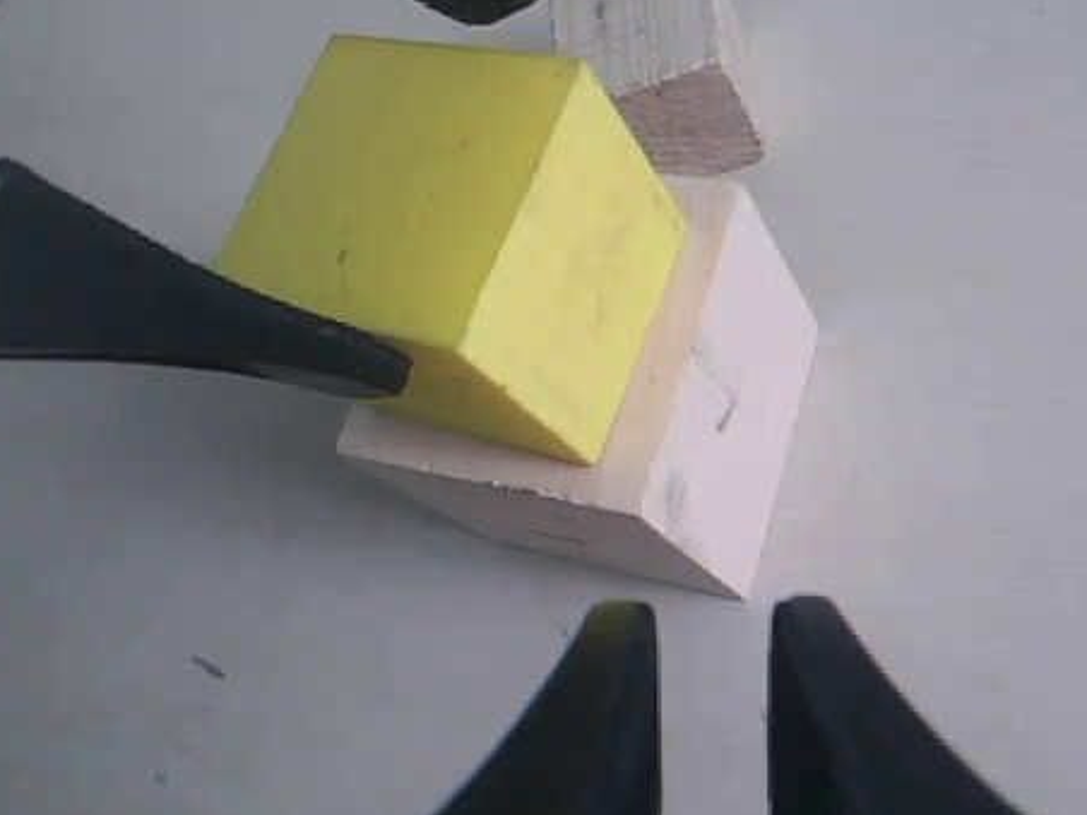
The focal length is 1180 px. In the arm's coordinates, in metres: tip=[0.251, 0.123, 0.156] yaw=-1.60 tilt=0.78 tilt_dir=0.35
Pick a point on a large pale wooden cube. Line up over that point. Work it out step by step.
Large pale wooden cube: pixel (679, 498)
Where the gripper would land: (954, 761)
Offset right in the image: about -0.049 m
Offset up in the image: about 0.052 m
Image right, in the arm's axes = (cos(yaw), sin(yaw)) = (cos(-1.60), sin(-1.60)) = (-0.029, -1.000)
Image up, in the arm's axes = (-sin(yaw), cos(yaw)) = (1.000, -0.029)
Move = offset right * image right + offset up * image up = -0.049 * (-0.029, -1.000) + 0.052 * (1.000, -0.029) = (0.053, 0.047) m
Goal = tip + move = (0.251, 0.123) + (0.053, 0.047) = (0.304, 0.170) m
Distance to move = sqrt(0.053^2 + 0.047^2) = 0.071 m
Lined up before moving (within 0.02 m)? 0.071 >= 0.02, so no
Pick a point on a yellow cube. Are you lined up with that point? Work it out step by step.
Yellow cube: pixel (458, 200)
Where the gripper would land: (954, 761)
Offset right in the image: about -0.065 m
Offset up in the image: about 0.090 m
Image right, in the arm's axes = (cos(yaw), sin(yaw)) = (cos(-1.60), sin(-1.60)) = (-0.029, -1.000)
Image up, in the arm's axes = (-sin(yaw), cos(yaw)) = (1.000, -0.029)
Move = offset right * image right + offset up * image up = -0.065 * (-0.029, -1.000) + 0.090 * (1.000, -0.029) = (0.092, 0.062) m
Goal = tip + move = (0.251, 0.123) + (0.092, 0.062) = (0.343, 0.185) m
Distance to move = sqrt(0.092^2 + 0.062^2) = 0.111 m
Lined up (within 0.02 m)? 0.111 >= 0.02, so no
